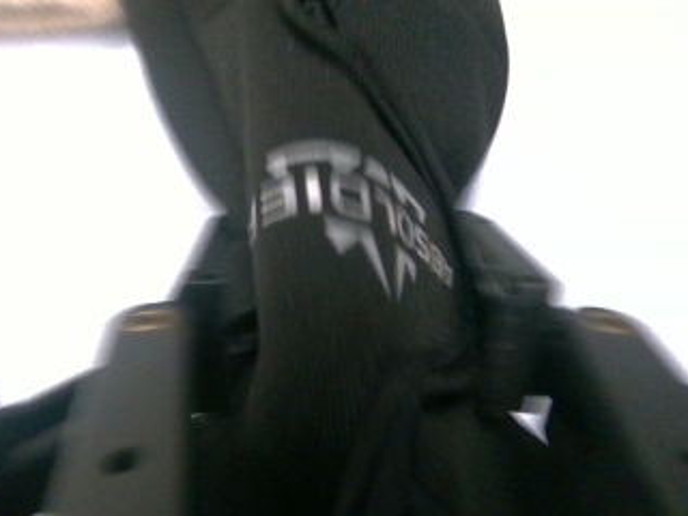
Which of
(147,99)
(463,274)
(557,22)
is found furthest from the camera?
(557,22)

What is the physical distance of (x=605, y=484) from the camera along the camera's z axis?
0.189ft

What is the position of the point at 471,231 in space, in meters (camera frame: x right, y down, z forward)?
(0.026, -0.005, 0.096)

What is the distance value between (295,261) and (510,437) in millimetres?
43

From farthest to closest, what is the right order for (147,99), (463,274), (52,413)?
(147,99), (463,274), (52,413)

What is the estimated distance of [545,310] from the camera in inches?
3.19

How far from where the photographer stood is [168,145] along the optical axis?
5.13 inches

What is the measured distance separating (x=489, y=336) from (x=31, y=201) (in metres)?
0.128

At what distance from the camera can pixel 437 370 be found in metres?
0.075

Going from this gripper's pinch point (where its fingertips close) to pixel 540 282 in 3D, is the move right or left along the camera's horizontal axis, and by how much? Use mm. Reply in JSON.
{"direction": "right", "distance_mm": 30}

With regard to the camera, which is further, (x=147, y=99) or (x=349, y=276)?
(x=147, y=99)

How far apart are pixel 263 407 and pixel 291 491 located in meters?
0.012

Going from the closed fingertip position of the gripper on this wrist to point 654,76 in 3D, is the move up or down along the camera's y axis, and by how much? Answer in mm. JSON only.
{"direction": "up", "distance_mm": 67}

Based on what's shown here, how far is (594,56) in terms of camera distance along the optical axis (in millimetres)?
159

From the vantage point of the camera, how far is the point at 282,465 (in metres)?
0.067

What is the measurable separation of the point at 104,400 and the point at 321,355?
1.20 inches

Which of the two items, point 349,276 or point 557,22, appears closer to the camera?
point 349,276

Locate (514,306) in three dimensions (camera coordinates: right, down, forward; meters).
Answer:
(0.028, 0.008, 0.079)

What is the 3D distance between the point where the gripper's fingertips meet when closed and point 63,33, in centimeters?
13.1

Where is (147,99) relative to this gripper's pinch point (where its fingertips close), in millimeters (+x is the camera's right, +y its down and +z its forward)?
(-66, -56, 29)

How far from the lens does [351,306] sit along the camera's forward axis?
7.5cm

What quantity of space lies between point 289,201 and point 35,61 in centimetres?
12.2

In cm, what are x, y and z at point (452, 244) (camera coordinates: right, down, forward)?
(2.1, -0.3, 9.3)

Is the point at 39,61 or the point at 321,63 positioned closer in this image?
the point at 321,63

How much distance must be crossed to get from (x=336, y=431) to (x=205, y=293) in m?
0.034

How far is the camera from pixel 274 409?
7.0 cm

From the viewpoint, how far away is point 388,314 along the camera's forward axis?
76mm
